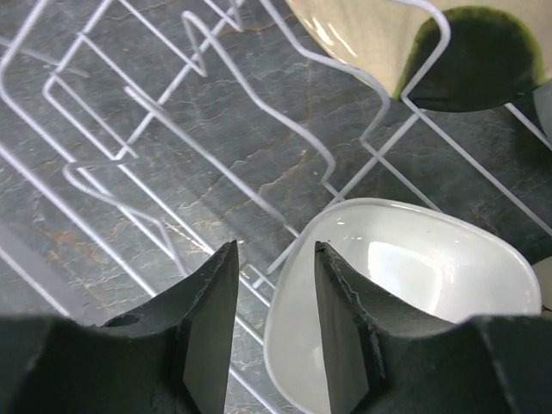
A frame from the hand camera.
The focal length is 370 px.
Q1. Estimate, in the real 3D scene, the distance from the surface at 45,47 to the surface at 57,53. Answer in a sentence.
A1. In the real scene, the surface at 45,47 and the surface at 57,53 are separated by 0.010 metres, point to point.

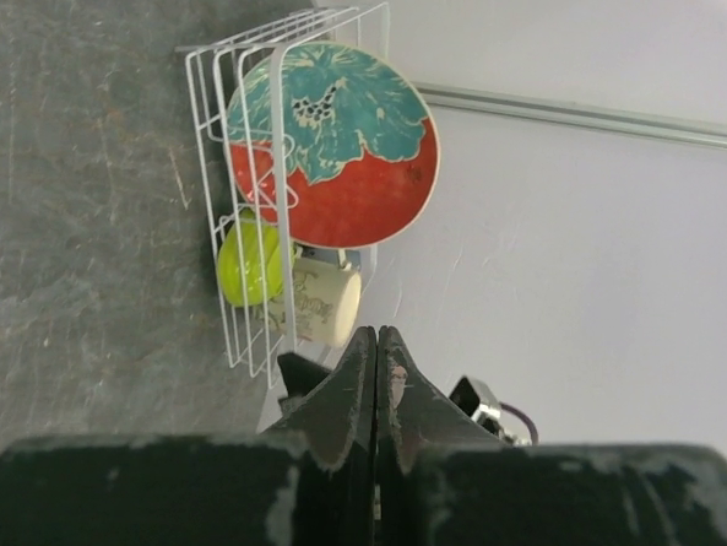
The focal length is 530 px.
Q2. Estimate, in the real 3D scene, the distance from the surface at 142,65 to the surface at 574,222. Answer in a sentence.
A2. In the real scene, the surface at 142,65 and the surface at 574,222 are separated by 0.658 metres, point to point.

